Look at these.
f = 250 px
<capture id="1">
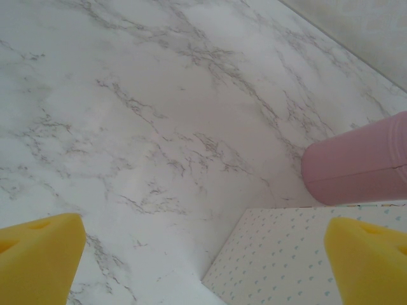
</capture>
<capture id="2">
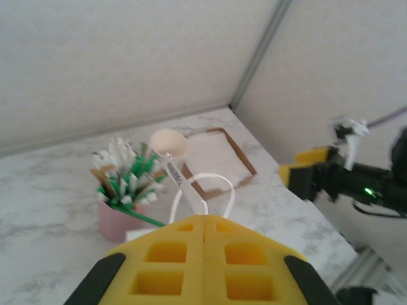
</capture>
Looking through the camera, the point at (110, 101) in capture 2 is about 72 centimeters away.
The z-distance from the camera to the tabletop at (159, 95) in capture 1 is 33 centimeters.
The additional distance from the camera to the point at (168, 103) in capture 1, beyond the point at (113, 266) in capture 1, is 7 centimeters.
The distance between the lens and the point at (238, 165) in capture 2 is 80 centimeters.
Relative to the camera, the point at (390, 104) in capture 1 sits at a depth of 52 centimeters.
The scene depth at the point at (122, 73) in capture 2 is 66 centimeters.
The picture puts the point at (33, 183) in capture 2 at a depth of 60 centimeters.
